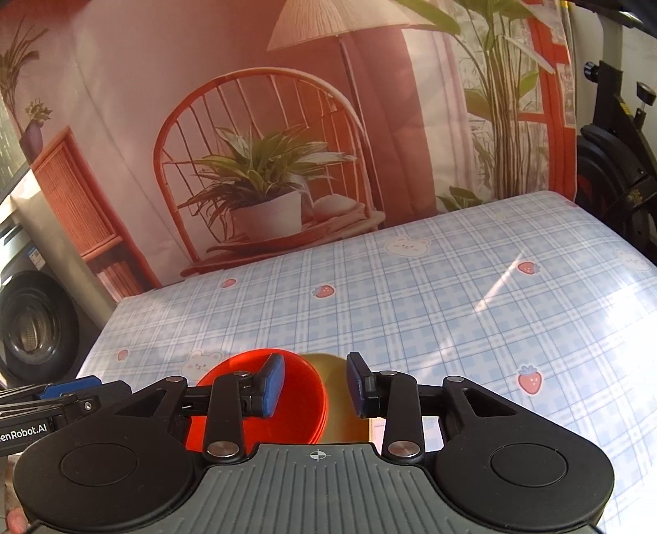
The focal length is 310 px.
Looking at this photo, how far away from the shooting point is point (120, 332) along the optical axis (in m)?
0.504

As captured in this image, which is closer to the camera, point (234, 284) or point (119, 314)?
point (234, 284)

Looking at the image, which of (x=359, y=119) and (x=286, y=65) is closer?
(x=286, y=65)

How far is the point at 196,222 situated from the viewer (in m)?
0.597

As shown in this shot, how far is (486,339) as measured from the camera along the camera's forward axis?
273 millimetres

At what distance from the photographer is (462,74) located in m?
0.409

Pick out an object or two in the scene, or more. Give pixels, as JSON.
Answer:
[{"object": "olive plate", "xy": [333, 394]}, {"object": "black tyre-like wheel", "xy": [33, 333]}, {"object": "red bowl", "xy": [296, 394]}]

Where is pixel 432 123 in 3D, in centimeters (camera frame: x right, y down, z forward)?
(21.5, -29.9, 47.8)

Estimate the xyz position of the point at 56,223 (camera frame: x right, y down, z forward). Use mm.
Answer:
(-1126, -275, 960)

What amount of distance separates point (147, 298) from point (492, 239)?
0.636 m

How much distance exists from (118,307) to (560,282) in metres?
0.798

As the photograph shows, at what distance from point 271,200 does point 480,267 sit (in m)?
0.392

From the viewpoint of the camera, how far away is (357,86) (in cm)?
43.6

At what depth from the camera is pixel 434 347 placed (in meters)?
0.290

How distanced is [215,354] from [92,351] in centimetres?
33.1

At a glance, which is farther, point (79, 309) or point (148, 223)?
point (79, 309)

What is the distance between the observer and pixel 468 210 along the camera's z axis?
1.514ft

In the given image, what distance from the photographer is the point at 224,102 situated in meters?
0.445
